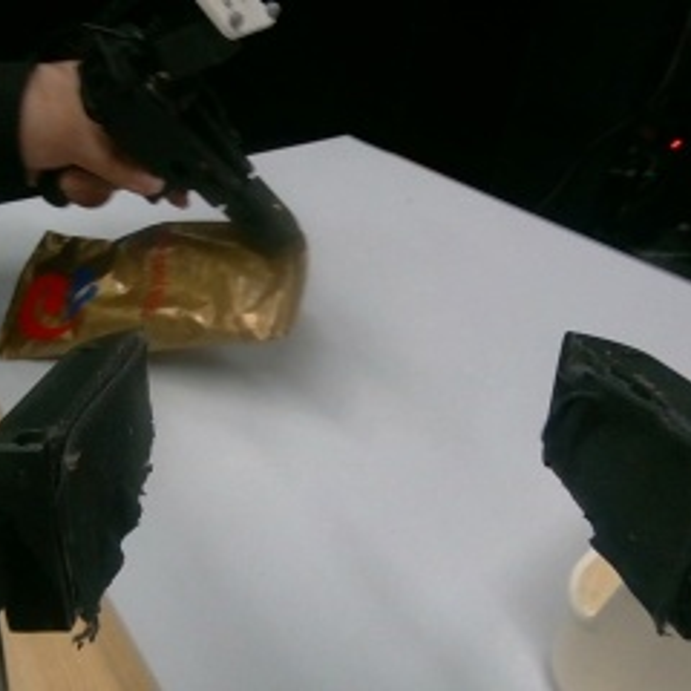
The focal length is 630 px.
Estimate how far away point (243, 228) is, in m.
0.351
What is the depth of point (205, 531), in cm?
28.8
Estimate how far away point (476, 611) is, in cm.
26.1
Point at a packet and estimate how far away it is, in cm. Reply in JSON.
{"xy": [154, 289], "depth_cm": 35.3}
